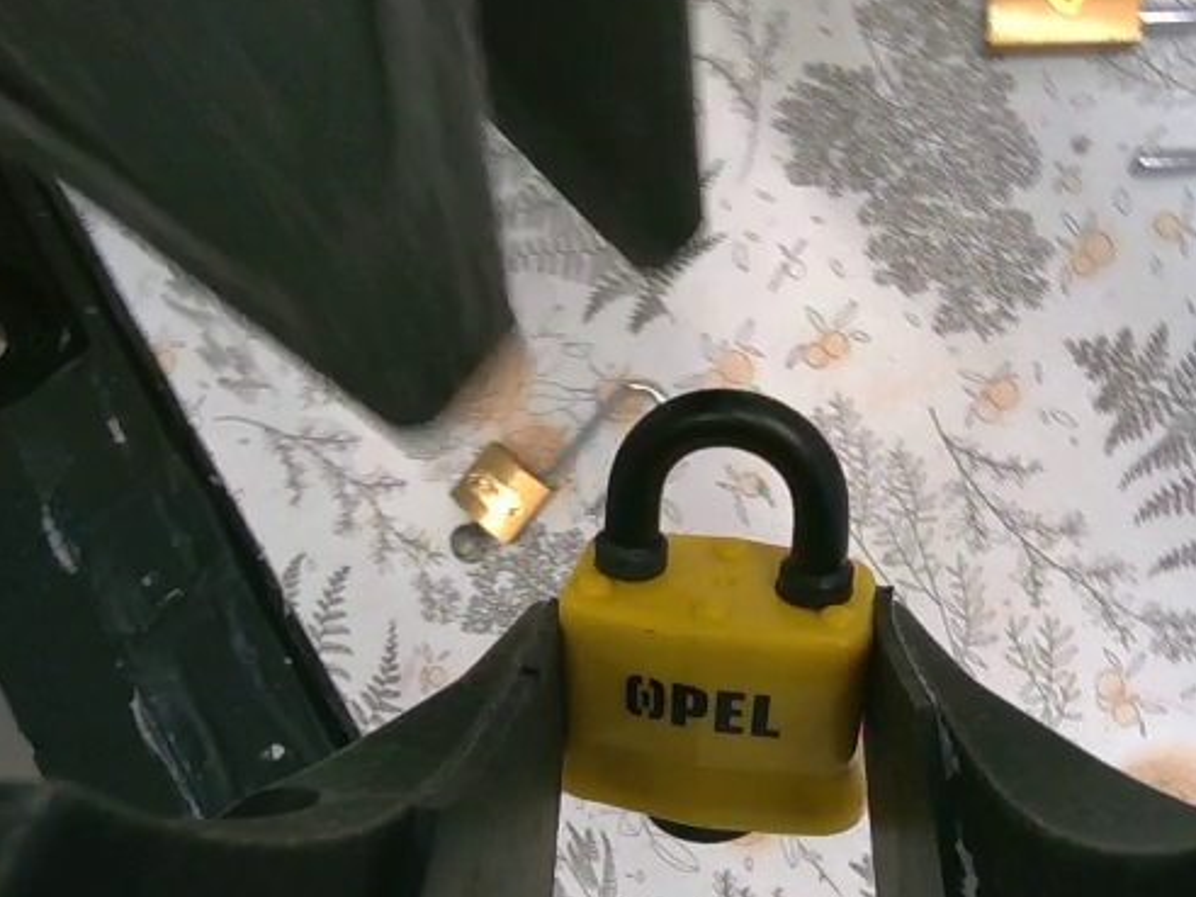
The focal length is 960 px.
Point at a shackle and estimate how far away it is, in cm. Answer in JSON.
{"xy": [696, 421], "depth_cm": 12.3}
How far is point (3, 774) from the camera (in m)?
0.391
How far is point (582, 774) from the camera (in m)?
0.137
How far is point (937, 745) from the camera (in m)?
0.091
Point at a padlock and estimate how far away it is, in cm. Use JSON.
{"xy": [713, 647], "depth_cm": 12.7}
